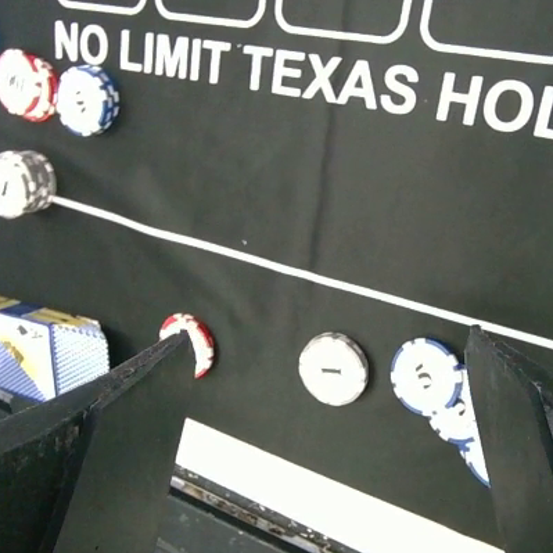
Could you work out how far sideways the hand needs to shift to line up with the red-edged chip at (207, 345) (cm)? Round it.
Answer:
Left: 8cm.
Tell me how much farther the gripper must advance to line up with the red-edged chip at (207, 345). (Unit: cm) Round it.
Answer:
Approx. 10cm.
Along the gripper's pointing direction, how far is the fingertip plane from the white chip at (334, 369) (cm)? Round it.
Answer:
Approx. 7cm.
